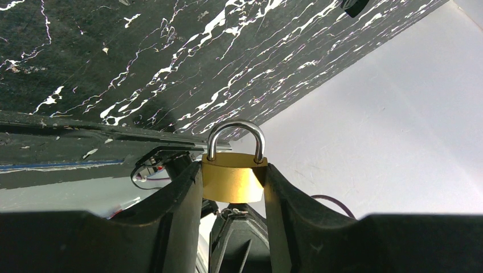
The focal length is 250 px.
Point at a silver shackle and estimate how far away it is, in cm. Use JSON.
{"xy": [238, 123], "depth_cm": 13.2}
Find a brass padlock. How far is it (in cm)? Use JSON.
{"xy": [232, 170], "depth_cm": 13.6}
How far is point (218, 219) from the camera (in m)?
0.215
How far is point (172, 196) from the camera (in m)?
0.092
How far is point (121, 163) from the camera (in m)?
0.441
